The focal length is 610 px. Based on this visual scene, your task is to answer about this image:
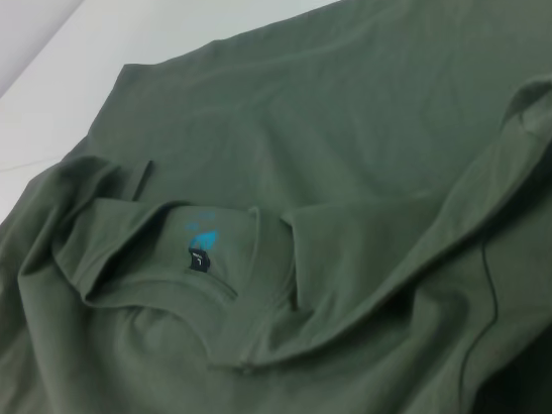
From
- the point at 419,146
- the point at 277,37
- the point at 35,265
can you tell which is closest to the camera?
the point at 419,146

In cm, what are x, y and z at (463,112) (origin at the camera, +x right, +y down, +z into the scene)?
(11.0, -5.5, 35.8)

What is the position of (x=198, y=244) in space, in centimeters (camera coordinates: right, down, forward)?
(-5.1, 2.5, 40.3)

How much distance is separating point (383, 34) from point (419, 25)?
0.095 feet

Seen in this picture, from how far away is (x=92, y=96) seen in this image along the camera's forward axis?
29.13 inches

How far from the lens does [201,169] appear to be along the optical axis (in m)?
0.470

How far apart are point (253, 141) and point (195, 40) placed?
10.75 inches

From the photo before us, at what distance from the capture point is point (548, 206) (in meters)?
0.280

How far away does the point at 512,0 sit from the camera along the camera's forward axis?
41.2 cm

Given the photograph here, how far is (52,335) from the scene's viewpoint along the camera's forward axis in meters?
0.418

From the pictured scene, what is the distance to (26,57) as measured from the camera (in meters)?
1.021

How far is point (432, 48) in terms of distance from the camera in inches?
16.58

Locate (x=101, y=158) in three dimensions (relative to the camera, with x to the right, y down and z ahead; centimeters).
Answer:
(-16.2, -4.5, 57.3)

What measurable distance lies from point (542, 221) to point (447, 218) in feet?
0.144

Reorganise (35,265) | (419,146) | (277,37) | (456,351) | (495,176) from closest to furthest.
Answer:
(456,351) → (495,176) → (419,146) → (35,265) → (277,37)

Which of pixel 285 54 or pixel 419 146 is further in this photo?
pixel 285 54

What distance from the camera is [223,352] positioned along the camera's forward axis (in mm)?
323

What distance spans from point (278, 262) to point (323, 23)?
10.58 inches

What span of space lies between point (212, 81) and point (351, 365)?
363 mm

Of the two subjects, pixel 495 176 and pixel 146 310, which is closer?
pixel 495 176

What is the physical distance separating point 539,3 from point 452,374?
0.266 m

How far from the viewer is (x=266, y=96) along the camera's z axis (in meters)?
0.494
